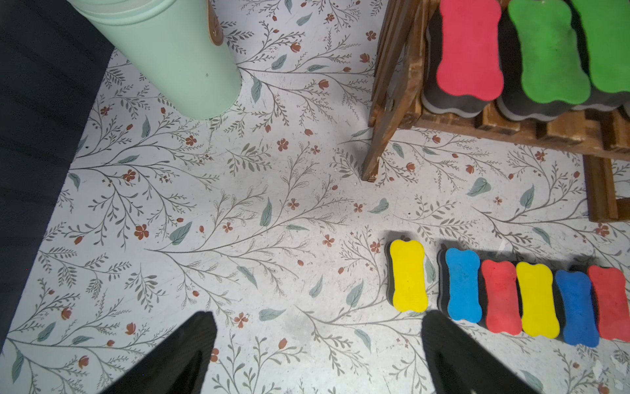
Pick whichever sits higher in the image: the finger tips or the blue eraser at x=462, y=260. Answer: the blue eraser at x=462, y=260
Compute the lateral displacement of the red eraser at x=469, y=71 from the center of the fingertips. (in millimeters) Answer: 87 to the right
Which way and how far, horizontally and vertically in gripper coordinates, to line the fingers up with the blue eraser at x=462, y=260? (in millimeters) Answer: 165 to the right, 83 down
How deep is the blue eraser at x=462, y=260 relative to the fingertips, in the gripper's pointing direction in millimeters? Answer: 127
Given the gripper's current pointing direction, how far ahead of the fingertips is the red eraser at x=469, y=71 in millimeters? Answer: 78
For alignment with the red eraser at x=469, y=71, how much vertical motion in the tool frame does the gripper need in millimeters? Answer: 91 up
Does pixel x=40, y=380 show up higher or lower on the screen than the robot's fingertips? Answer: lower
